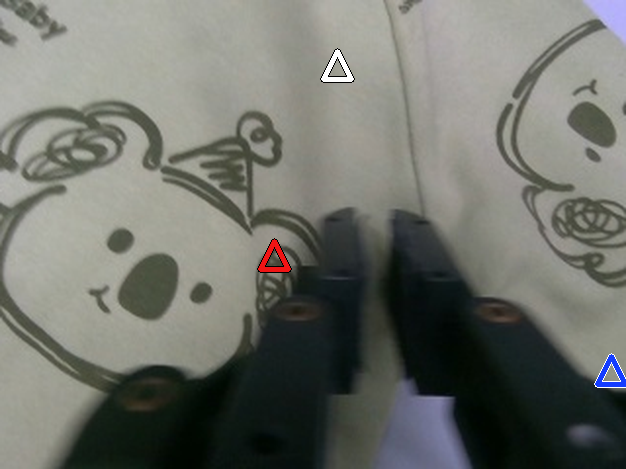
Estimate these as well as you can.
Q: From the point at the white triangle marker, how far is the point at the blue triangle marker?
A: About 11.7 cm.
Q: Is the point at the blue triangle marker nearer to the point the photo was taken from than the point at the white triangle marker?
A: yep
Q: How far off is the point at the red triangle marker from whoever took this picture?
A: Depth: 10.8 cm.
